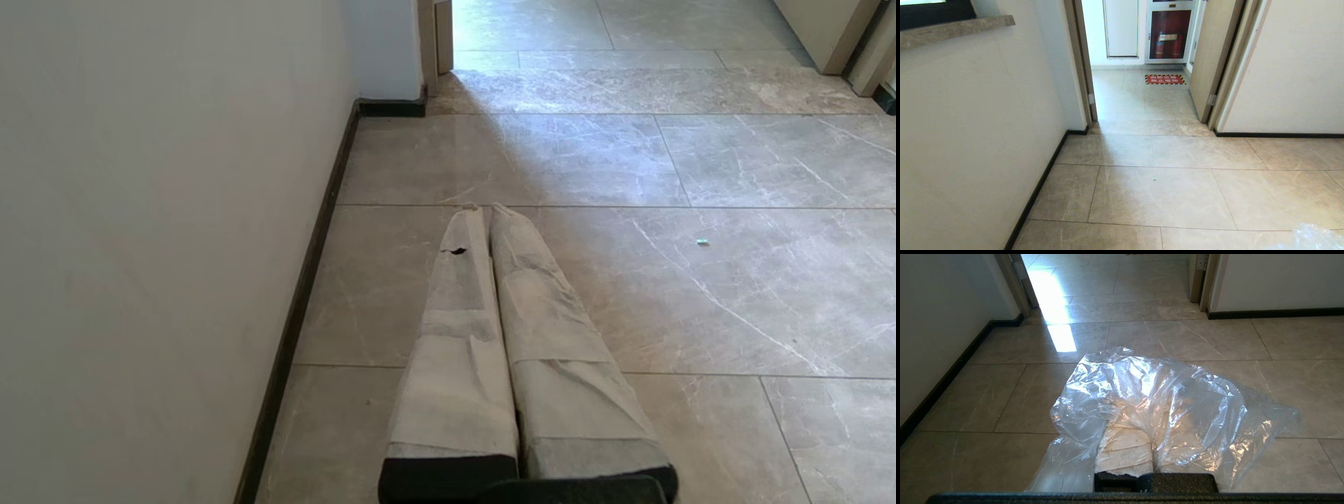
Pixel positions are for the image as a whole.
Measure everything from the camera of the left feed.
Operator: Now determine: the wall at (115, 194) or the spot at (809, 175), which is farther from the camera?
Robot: spot at (809, 175)
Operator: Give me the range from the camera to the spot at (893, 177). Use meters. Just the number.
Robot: 1.21
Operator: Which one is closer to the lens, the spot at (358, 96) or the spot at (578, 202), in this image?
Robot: spot at (578, 202)
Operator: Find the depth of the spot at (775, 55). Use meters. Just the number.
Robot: 1.63
